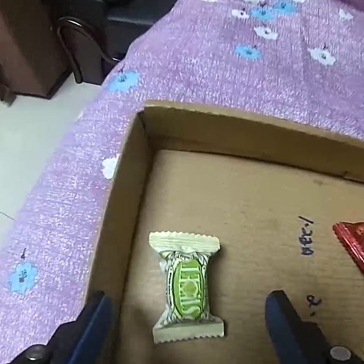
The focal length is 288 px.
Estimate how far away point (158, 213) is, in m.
0.16
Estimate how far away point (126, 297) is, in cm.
14.8
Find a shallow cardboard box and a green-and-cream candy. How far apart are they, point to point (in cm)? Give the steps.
Shallow cardboard box: pixel (284, 135), depth ~ 14.3 cm
Green-and-cream candy: pixel (188, 287), depth ~ 12.8 cm
Difference across the image ~ 9.2 cm
Depth difference = 14.3 - 12.8 = 1.5 cm
Total distance = sqrt(difference across the image**2 + depth difference**2) = sqrt(9.2**2 + 1.5**2) = 9.3 cm
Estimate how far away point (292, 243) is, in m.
0.15
